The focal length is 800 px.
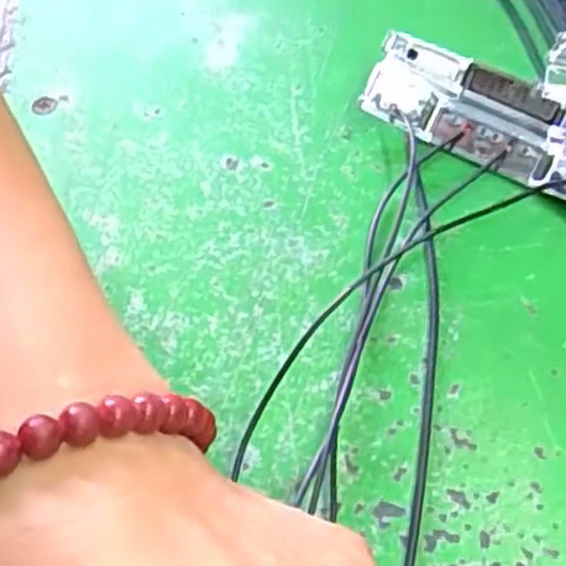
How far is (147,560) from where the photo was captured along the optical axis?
145mm

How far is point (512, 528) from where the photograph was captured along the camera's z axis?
0.734 feet

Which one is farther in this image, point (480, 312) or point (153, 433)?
point (480, 312)

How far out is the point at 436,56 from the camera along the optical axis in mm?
302

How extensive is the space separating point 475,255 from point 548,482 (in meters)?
0.080

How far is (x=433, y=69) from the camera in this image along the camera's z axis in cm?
30.2

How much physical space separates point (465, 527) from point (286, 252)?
0.349ft

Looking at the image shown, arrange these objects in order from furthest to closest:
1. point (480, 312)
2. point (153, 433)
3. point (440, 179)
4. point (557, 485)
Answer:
point (440, 179), point (480, 312), point (557, 485), point (153, 433)

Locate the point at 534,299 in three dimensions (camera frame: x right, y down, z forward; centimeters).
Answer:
(8.4, 0.6, 26.3)

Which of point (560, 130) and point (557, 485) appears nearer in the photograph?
point (557, 485)

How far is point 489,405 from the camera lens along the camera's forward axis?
0.796 feet

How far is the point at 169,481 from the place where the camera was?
0.161 m

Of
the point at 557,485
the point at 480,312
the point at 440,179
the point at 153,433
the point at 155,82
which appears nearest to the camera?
the point at 153,433

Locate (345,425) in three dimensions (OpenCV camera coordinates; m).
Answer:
(0.019, 0.043, 0.239)

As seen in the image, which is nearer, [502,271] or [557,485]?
[557,485]

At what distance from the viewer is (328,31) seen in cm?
33.2

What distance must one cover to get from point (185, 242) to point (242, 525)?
133 mm

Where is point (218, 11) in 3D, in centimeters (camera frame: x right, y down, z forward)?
(-2.8, -11.6, 34.3)

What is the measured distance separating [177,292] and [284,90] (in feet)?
0.318

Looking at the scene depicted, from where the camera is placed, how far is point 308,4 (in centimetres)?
34.4

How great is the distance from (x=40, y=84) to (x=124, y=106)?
38 millimetres

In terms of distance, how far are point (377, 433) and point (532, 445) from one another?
4.6cm

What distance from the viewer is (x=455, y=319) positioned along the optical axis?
0.257 meters
